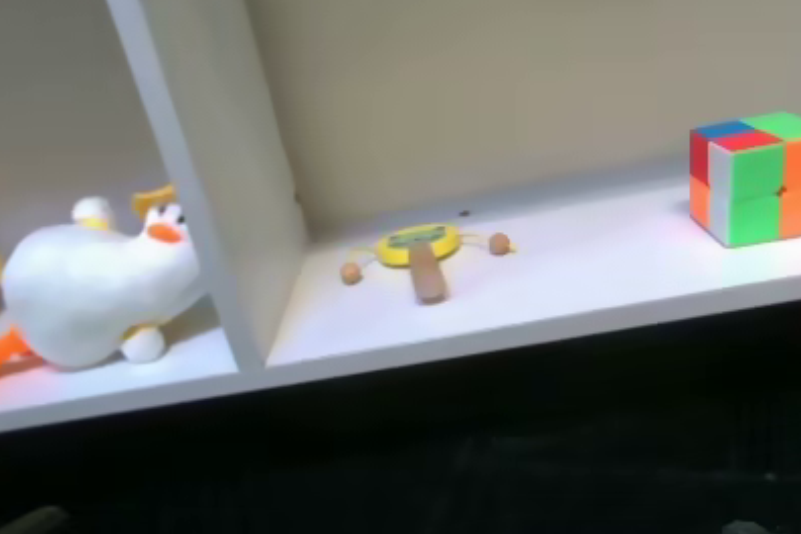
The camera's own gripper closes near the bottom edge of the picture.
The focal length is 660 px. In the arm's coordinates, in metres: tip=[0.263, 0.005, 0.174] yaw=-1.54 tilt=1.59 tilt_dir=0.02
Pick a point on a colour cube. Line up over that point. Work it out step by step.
Colour cube: pixel (765, 156)
Where the gripper would land: below the image
Gap right in the image ≈ 0.163 m
Gap up in the image ≈ 0.233 m
Image right, in the arm's axes = (cos(yaw), sin(yaw)) = (cos(-1.54), sin(-1.54)) = (0.031, -1.000)
Image up, in the arm's axes = (-sin(yaw), cos(yaw)) = (1.000, 0.031)
Move = gap right * image right + gap up * image up = 0.163 * (0.031, -1.000) + 0.233 * (1.000, 0.031) = (0.238, -0.156) m
New position = tip + move = (0.263, 0.005) + (0.238, -0.156) = (0.501, -0.151) m
Distance to move = sqrt(0.238^2 + (-0.156)^2) = 0.285 m
Lined up already (within 0.02 m)? 0.285 >= 0.02, so no
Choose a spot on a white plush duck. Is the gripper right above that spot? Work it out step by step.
White plush duck: pixel (100, 284)
Where the gripper would land: below the image
Gap right in the image ≈ -0.160 m
Gap up in the image ≈ 0.224 m
Image right, in the arm's axes = (cos(yaw), sin(yaw)) = (cos(-1.54), sin(-1.54)) = (0.031, -1.000)
Image up, in the arm's axes = (-sin(yaw), cos(yaw)) = (1.000, 0.031)
Move = gap right * image right + gap up * image up = -0.160 * (0.031, -1.000) + 0.224 * (1.000, 0.031) = (0.219, 0.167) m
New position = tip + move = (0.263, 0.005) + (0.219, 0.167) = (0.482, 0.172) m
Distance to move = sqrt(0.219^2 + 0.167^2) = 0.275 m
Lined up (within 0.02 m)? 0.275 >= 0.02, so no
